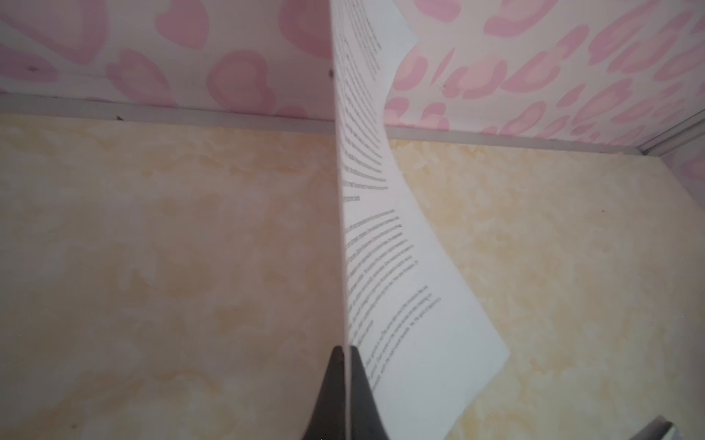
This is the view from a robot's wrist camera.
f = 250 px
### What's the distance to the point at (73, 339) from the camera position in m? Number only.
0.122

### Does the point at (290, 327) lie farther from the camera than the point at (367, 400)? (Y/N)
Y.

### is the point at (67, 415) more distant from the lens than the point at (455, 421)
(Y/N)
N.

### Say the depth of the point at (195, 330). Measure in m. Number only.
0.139

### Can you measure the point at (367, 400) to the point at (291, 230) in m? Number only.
0.129

